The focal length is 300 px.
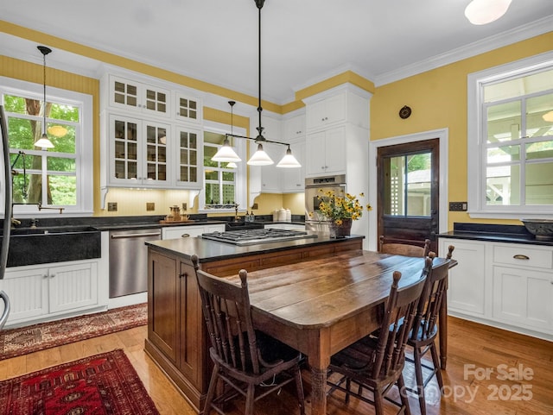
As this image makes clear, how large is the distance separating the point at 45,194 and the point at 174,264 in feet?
8.63

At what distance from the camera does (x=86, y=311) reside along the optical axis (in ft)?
10.7

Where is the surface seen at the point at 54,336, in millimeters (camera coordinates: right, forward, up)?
(-2031, 2742, -1180)

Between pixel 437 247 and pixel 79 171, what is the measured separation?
4.55m

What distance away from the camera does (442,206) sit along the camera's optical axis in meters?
3.65

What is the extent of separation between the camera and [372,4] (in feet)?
9.04

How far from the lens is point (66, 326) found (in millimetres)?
2953

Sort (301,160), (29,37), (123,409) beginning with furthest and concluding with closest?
(301,160)
(29,37)
(123,409)

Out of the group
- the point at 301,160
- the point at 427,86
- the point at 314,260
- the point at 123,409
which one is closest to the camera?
the point at 123,409

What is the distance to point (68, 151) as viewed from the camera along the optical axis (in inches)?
147

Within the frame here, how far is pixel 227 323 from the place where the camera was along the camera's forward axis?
138cm

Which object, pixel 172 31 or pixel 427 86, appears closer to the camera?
pixel 172 31

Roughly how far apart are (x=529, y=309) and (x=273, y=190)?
3.80 metres

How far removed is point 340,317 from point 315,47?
10.9 feet

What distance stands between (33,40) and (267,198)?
381cm

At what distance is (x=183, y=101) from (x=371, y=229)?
322cm

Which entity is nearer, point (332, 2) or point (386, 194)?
point (332, 2)

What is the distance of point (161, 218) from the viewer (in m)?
4.29

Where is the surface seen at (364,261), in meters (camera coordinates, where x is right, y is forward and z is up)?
(0.63, 2.14, -0.39)

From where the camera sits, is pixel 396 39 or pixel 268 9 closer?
pixel 268 9

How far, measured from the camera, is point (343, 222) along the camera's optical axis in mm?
2705

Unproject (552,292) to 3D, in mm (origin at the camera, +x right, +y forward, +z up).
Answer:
(2383, 2582, -738)

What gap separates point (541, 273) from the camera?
263 cm
